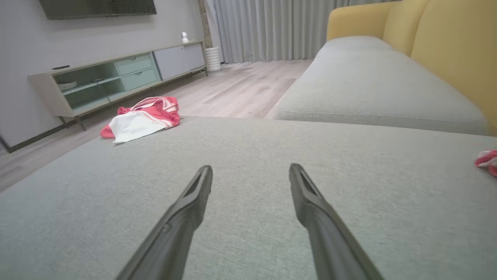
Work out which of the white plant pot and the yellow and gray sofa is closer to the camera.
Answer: The closer one is the yellow and gray sofa.
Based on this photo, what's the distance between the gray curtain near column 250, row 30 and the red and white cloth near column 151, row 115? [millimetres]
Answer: Close to 3747 millimetres.
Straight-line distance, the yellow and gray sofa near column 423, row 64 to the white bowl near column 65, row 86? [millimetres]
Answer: It's about 2537 millimetres.
